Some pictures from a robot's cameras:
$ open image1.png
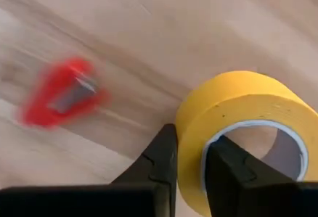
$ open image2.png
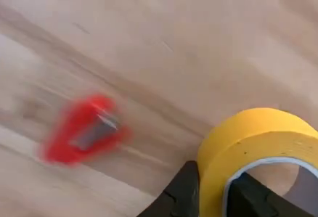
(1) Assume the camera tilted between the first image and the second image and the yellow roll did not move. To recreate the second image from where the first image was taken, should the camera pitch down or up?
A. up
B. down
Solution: A
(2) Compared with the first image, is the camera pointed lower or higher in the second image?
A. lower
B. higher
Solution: B
